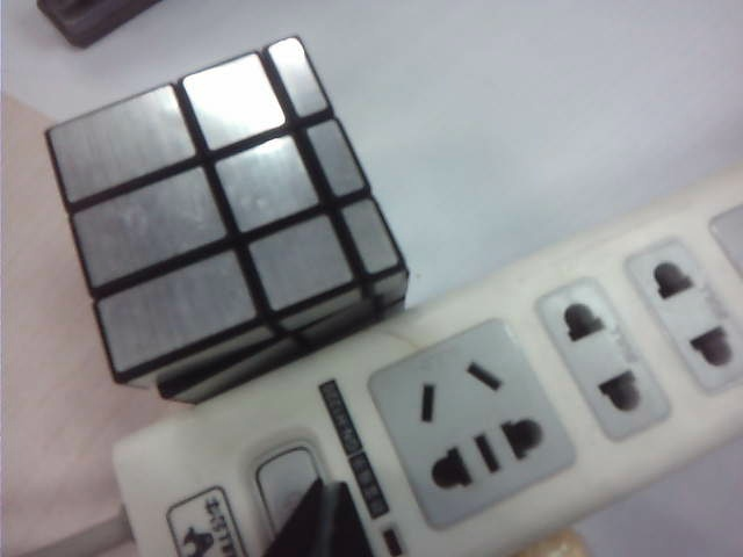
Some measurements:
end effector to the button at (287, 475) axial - 1.1 centimeters
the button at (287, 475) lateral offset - Left by 1.0 centimeters
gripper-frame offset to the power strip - Right by 3.7 centimeters, up by 0.1 centimeters, forward by 2.1 centimeters
